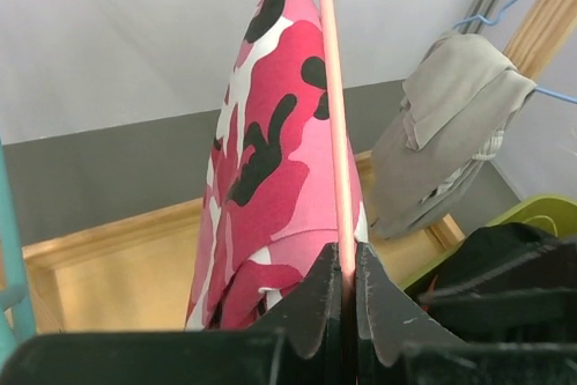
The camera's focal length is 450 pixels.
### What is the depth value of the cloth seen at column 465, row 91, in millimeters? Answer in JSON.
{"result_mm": 463}

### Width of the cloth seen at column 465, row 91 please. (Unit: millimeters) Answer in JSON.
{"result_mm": 121}

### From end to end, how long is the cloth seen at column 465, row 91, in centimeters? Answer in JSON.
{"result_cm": 23.6}

